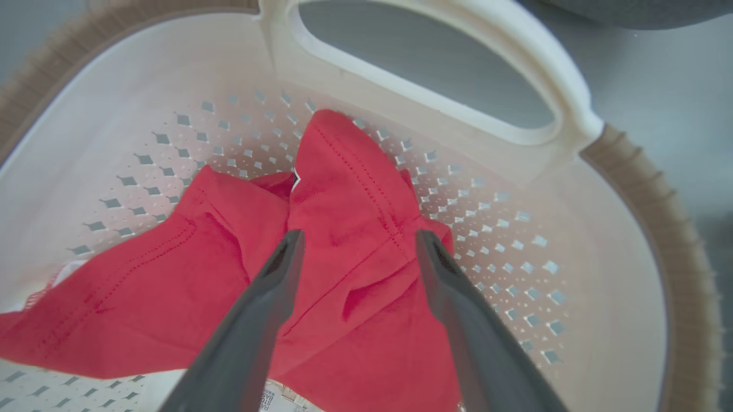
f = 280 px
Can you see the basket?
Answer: Yep
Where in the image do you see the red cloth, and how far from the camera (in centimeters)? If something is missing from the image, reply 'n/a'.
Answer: (x=343, y=171), 11.9cm
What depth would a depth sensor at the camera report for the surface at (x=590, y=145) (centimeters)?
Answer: From the lens, the surface at (x=590, y=145) is about 8.3cm away.
